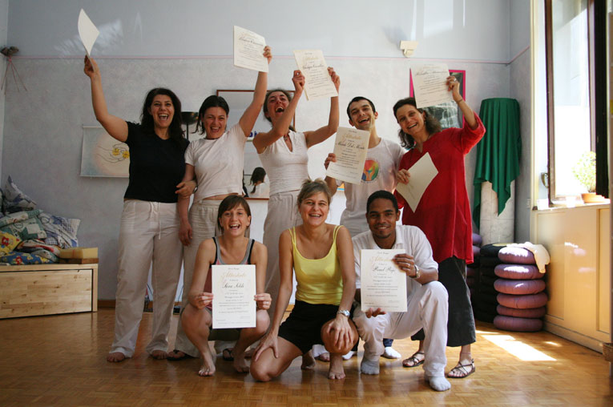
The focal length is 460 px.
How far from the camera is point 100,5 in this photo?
506 centimetres

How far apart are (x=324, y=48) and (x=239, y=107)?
1124mm

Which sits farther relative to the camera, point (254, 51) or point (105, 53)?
point (105, 53)

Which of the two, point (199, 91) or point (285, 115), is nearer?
point (285, 115)

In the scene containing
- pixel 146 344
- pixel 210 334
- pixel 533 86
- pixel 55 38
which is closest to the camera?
pixel 210 334

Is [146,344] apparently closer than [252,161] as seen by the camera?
Yes

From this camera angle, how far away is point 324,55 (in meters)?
4.93

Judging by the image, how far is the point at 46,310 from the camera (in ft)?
14.2

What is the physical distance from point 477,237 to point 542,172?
0.84 m

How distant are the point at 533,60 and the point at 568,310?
2302mm

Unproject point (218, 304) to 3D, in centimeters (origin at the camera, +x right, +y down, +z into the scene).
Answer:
(-43, 49, 221)

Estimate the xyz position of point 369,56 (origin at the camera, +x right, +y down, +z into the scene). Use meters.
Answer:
(0.68, -1.59, 4.95)

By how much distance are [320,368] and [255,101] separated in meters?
1.60

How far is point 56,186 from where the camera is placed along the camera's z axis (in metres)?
5.00

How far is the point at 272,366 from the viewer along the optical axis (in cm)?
225

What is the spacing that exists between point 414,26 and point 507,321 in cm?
317

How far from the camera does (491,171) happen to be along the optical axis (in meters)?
4.61

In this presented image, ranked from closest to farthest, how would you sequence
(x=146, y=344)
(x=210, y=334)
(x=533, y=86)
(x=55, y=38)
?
1. (x=210, y=334)
2. (x=146, y=344)
3. (x=533, y=86)
4. (x=55, y=38)

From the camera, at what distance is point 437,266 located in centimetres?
242

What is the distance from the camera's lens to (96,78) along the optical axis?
2.50 meters

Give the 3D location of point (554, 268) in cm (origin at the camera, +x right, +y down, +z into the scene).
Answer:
(200, 53, 370)

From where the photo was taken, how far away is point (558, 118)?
398cm

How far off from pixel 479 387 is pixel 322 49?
12.5ft
